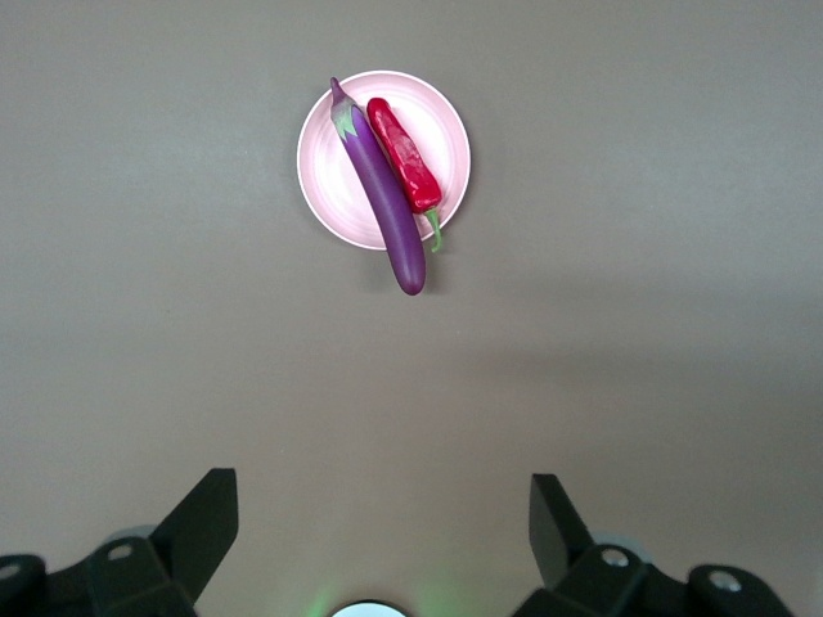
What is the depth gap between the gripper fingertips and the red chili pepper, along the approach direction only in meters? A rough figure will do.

about 0.40 m

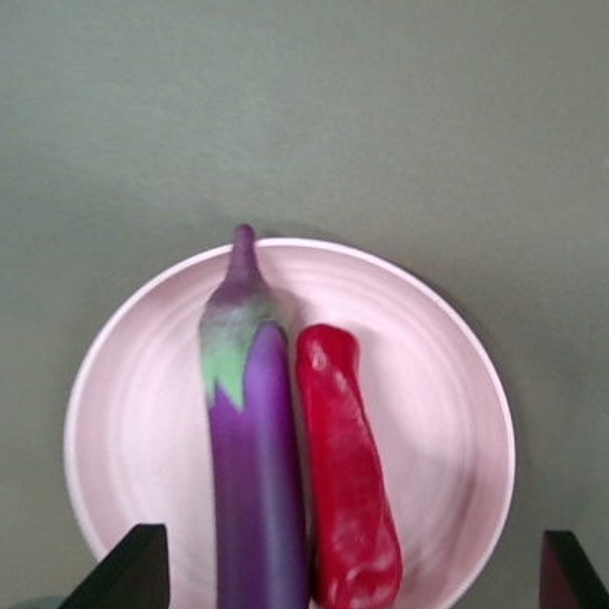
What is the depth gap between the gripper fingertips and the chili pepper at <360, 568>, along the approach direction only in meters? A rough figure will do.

about 0.10 m

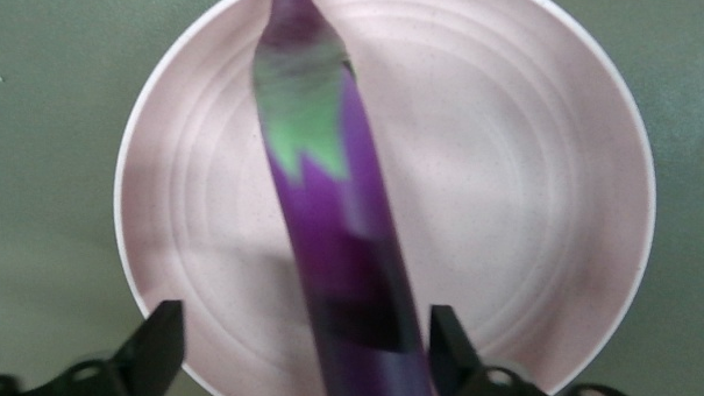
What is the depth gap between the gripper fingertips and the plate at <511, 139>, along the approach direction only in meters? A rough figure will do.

about 0.02 m

